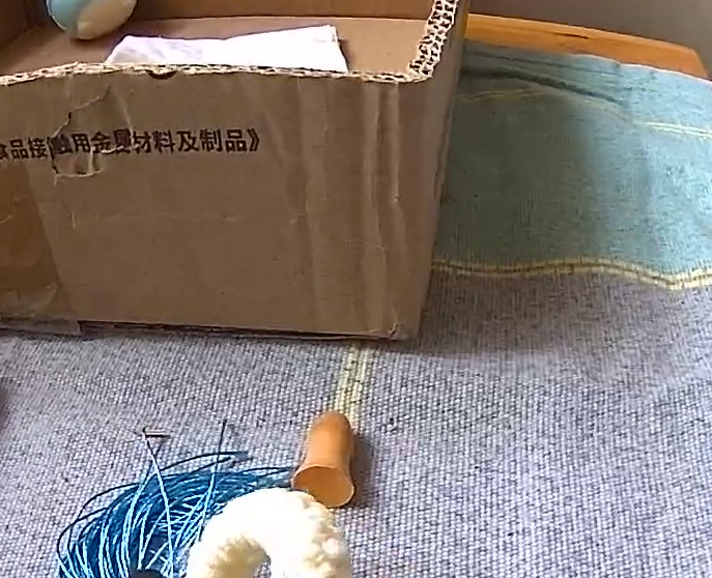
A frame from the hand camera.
From the camera, how far is the blanket near (607, 418)? A rough figure will do. Answer in a sentence. -> From where the picture was taken, the blanket near (607, 418) is about 18 cm away.
From the camera, how far is pixel (523, 359)? A rough figure will do. Answer in a sentence. -> From where the picture was taken, pixel (523, 359) is about 20 cm away.
From the camera, how far is pixel (92, 325)? A rough figure will do. Answer in a sentence. -> From where the picture was taken, pixel (92, 325) is about 22 cm away.
From the camera, how far is pixel (322, 221)? A rough figure will do. Answer in a sentence. -> From where the picture was taken, pixel (322, 221) is about 18 cm away.
From the camera, how far is pixel (82, 50)? A rough figure will do. Answer in a sentence. -> From where the picture was taken, pixel (82, 50) is about 37 cm away.
From the camera, how far is pixel (528, 485)? A rough figure will do. Answer in a sentence. -> From where the picture was taken, pixel (528, 485) is about 17 cm away.
